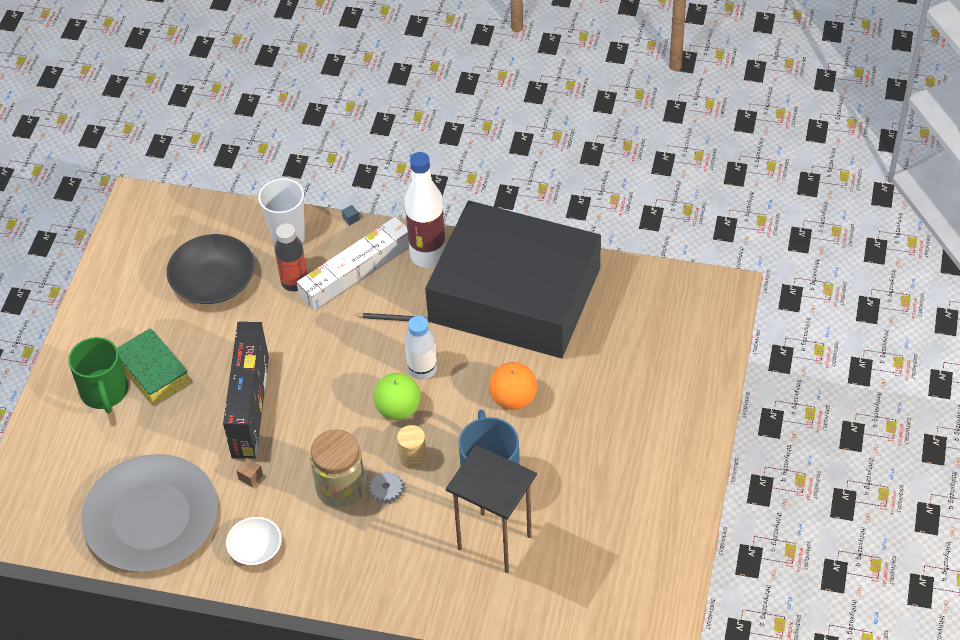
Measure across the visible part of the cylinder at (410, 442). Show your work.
Physical size ~ 6.7 cm
Edge pixels: (409, 425), (414, 468)
Size in pixels = sqrt((414 - 409)**2 + (468 - 425)**2) = 43 px
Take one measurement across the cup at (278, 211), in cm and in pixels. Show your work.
Physical size ~ 6.5 cm
Edge pixels: (262, 211), (303, 211)
Size in pixels = 303 - 262 = 41 px
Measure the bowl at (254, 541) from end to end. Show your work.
Physical size ~ 8.1 cm
Edge pixels: (226, 541), (281, 541)
Size in pixels = 281 - 226 = 55 px
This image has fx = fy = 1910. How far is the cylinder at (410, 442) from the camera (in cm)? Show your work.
Distance = focal length * physical size / size in pixels = 1910 * 6.7 / 43 = 297.6 cm
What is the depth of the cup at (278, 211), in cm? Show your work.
Distance = focal length * physical size / size in pixels = 1910 * 6.5 / 41 = 302.8 cm
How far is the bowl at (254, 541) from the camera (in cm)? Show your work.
Distance = focal length * physical size / size in pixels = 1910 * 8.1 / 55 = 281.3 cm
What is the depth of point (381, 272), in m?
3.112
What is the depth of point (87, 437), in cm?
293.6
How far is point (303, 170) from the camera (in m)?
4.151
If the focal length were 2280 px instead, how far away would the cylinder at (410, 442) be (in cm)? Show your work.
Distance = focal length * physical size / size in pixels = 2280 * 6.7 / 43 = 355.3 cm
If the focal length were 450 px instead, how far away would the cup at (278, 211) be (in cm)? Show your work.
Distance = focal length * physical size / size in pixels = 450 * 6.5 / 41 = 71.3 cm
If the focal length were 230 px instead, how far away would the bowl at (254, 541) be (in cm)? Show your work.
Distance = focal length * physical size / size in pixels = 230 * 8.1 / 55 = 33.9 cm
